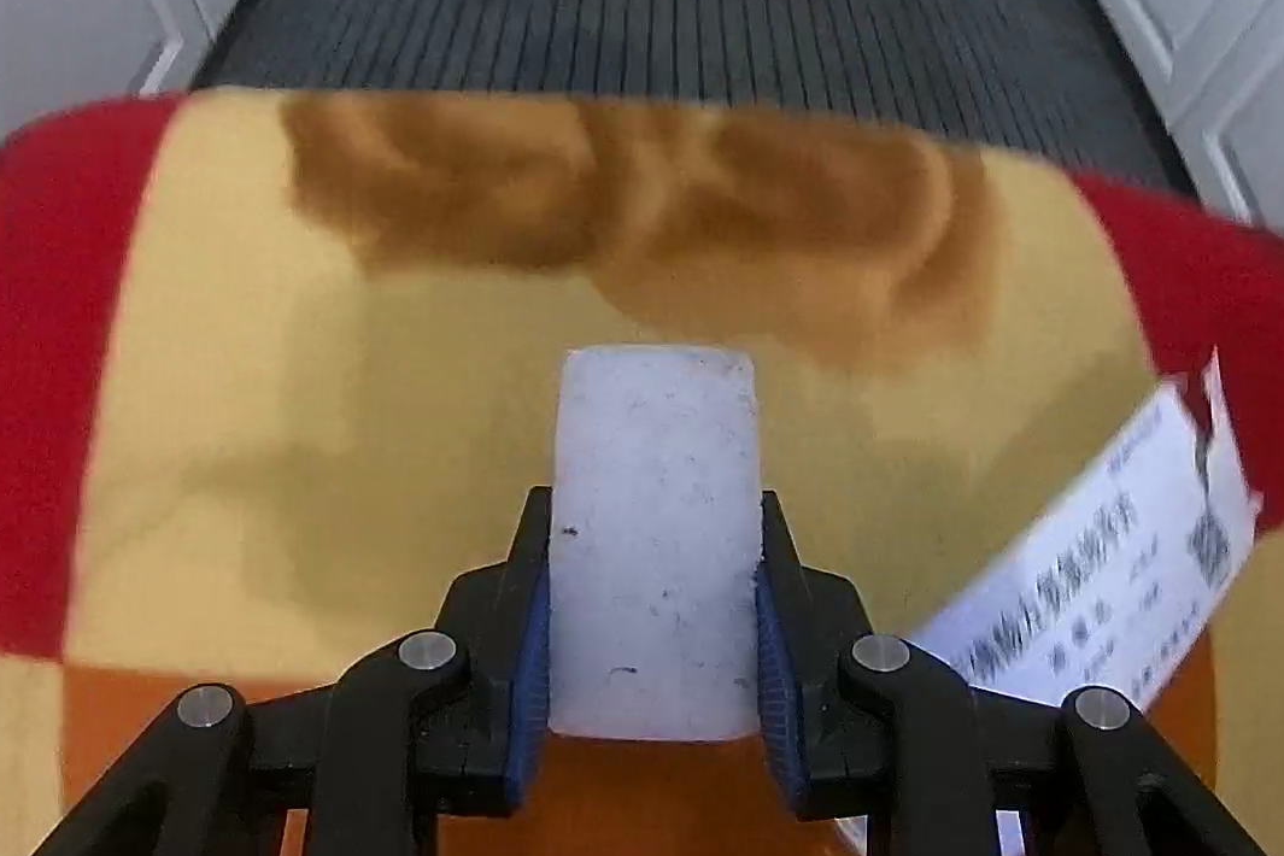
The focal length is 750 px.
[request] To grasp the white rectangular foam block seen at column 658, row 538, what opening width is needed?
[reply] Around 2.7 centimeters across.
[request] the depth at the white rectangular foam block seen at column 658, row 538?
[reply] That's 8.8 centimeters.
